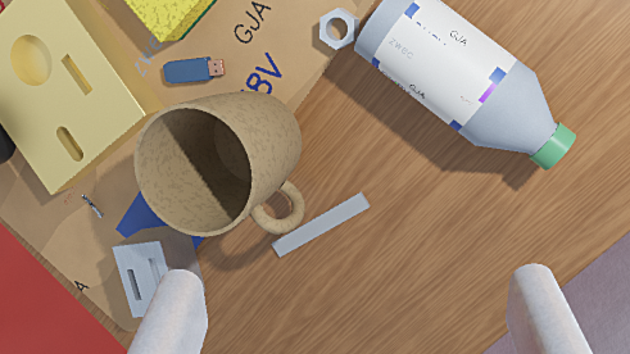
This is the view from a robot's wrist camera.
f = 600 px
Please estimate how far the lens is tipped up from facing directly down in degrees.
26 deg
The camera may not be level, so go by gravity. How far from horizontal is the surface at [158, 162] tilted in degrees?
89 deg
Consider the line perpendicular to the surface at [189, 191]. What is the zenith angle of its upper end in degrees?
88 deg
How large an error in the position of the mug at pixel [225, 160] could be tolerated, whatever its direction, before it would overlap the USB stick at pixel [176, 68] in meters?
0.017 m
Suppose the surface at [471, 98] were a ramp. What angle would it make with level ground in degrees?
4 deg
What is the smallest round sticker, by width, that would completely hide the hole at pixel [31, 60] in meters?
0.043 m
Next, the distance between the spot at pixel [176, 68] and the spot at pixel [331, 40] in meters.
0.135 m
